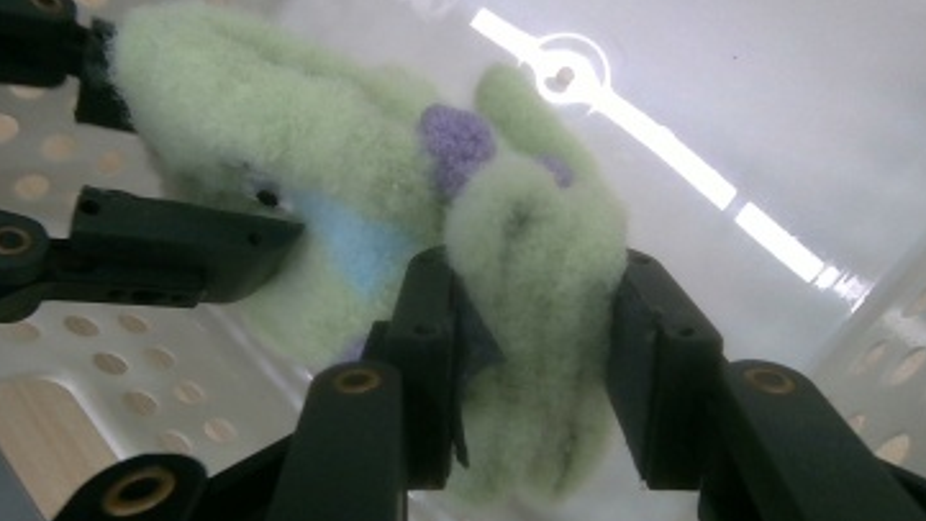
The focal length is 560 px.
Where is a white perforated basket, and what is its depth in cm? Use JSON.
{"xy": [819, 60], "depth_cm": 13.6}
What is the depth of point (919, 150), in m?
0.128
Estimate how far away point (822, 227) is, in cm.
13.3
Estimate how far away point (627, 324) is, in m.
0.083
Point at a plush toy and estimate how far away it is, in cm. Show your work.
Position in the image: (293, 132)
Edges: (142, 10), (601, 373)
Size in pixels = √((601 − 142)² + (373 − 10)²) = 585 px
Physical size ≈ 9.3 cm
Distance = focal length × physical size / size in pixels = 560 × 9.3 / 585 = 8.9 cm
